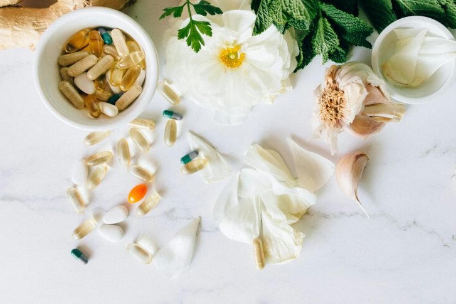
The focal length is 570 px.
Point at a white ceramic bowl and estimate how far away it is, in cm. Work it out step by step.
Position in the image: (53, 67)
Edge pixels: (40, 94), (147, 34)
Apparent span = sqrt((147 - 40)^2 + (94 - 34)^2) = 123 px
Actual span: about 9.7 cm
Distance from the camera = focal length * actual span / apparent span = 570 * 9.7 / 123 = 45.0 cm
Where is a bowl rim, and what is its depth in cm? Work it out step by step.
Position in the image: (148, 79)
Edge pixels: (51, 24), (145, 108)
Apparent span = sqrt((145 - 51)^2 + (108 - 24)^2) = 126 px
Actual span: about 9.8 cm
Distance from the camera = focal length * actual span / apparent span = 570 * 9.8 / 126 = 44.3 cm
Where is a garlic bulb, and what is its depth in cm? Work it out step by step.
Position in the image: (352, 104)
Edge pixels: (312, 116), (386, 93)
Apparent span = sqrt((386 - 312)^2 + (116 - 93)^2) = 77 px
Actual span: about 6.2 cm
Distance from the camera = focal length * actual span / apparent span = 570 * 6.2 / 77 = 45.9 cm
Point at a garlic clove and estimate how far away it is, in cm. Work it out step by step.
Position in the image: (351, 175)
Edge pixels: (350, 152), (368, 218)
Apparent span = sqrt((368 - 350)^2 + (218 - 152)^2) = 68 px
Actual span: about 5.9 cm
Distance from the camera = focal length * actual span / apparent span = 570 * 5.9 / 68 = 49.5 cm
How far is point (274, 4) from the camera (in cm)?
42.8
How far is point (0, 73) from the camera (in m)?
0.512
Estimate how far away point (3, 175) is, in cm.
51.8
